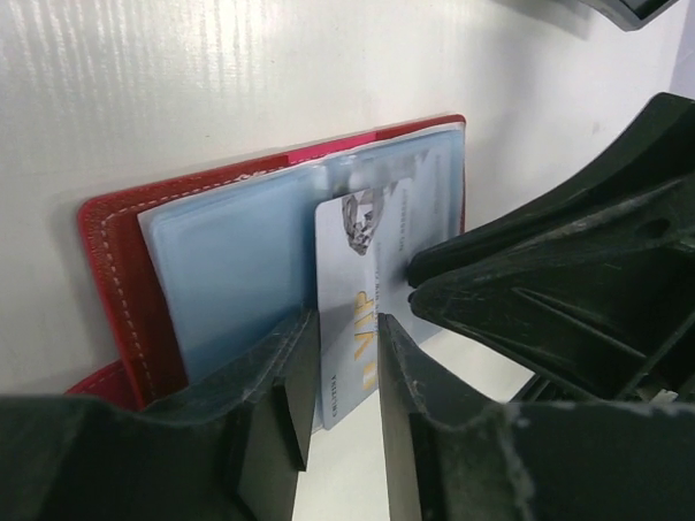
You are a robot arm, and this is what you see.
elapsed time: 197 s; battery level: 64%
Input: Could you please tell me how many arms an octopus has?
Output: Eight arms
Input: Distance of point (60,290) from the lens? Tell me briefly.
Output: Close to 99 millimeters.
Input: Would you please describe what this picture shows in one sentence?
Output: Dark gripper fingers are around a pale card with gold lettering, which lies on the clear plastic sleeves of an open red stitched card holder on a white surface.
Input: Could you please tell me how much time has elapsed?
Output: 197 seconds
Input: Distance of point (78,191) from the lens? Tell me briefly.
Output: Close to 97 millimeters.
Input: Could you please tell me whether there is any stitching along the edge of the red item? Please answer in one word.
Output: Yes
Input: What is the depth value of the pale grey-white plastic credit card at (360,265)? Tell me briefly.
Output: Depth: 159 millimeters.
